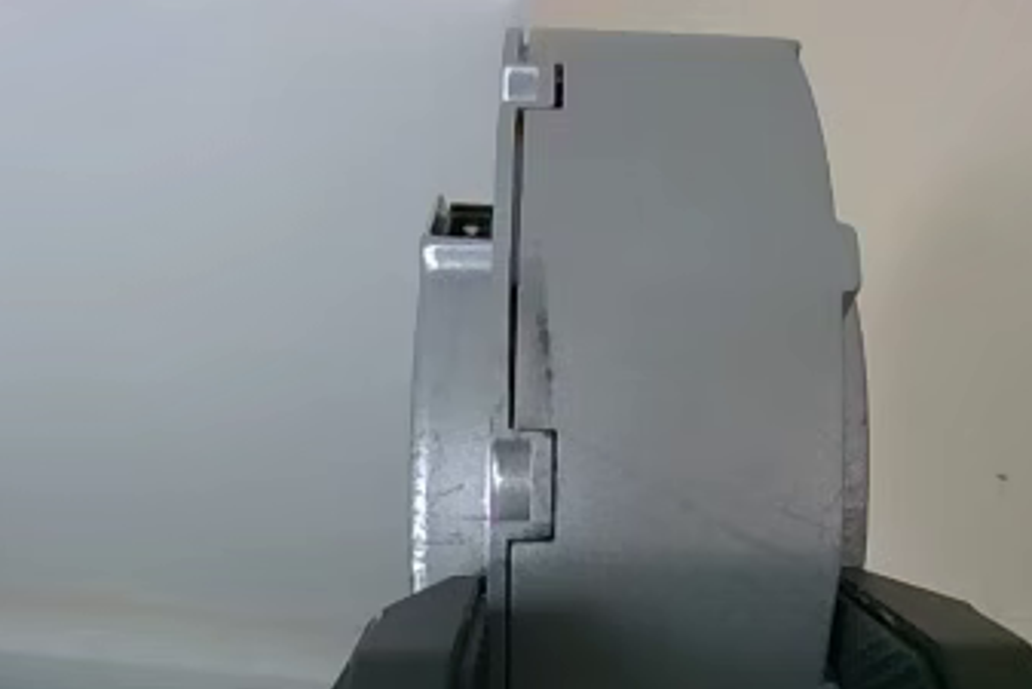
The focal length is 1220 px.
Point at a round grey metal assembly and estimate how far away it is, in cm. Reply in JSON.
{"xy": [635, 326], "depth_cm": 9.5}
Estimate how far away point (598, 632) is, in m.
0.091
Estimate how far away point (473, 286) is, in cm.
10.4
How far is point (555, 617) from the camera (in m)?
0.090
